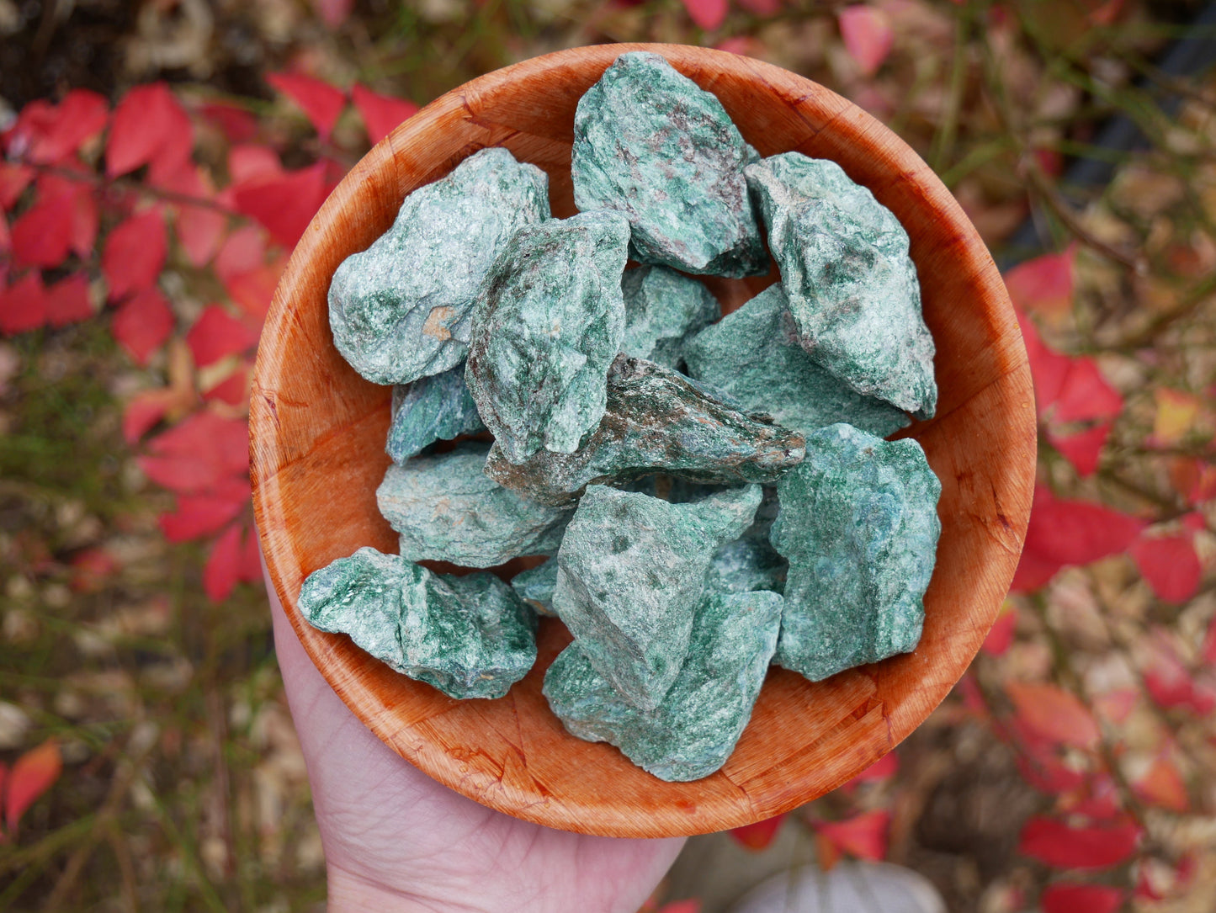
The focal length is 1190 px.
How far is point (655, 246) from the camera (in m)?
0.251
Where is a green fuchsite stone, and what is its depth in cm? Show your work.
Location: (655, 440)
Opposite edges: (488, 459), (799, 435)
Size in the image = √((799 − 488)² + (459 − 435)²) = 312 px
True size ≈ 6.2 cm
Depth = focal length × true size / size in the image = 1190 × 6.2 / 312 = 23.6 cm
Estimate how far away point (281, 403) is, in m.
0.238
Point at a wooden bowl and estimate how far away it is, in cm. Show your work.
Location: (518, 726)
Opposite edges: (257, 398), (1022, 532)
Size in the image = √((1022 − 257)² + (532 − 398)²) = 777 px
True size ≈ 15.9 cm
Depth = focal length × true size / size in the image = 1190 × 15.9 / 777 = 24.4 cm
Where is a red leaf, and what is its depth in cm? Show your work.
Location: (1076, 530)
Opposite edges: (1029, 525), (1137, 535)
Size in the image = √((1137 − 1029)² + (535 − 525)²) = 108 px
True size ≈ 2.6 cm
Depth = focal length × true size / size in the image = 1190 × 2.6 / 108 = 28.6 cm
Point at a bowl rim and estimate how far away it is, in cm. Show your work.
Location: (1010, 494)
Opposite edges: (249, 421), (1033, 469)
Size in the image = √((1033 − 249)² + (469 − 421)²) = 785 px
True size ≈ 15.7 cm
Depth = focal length × true size / size in the image = 1190 × 15.7 / 785 = 23.8 cm
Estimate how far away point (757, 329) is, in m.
0.254
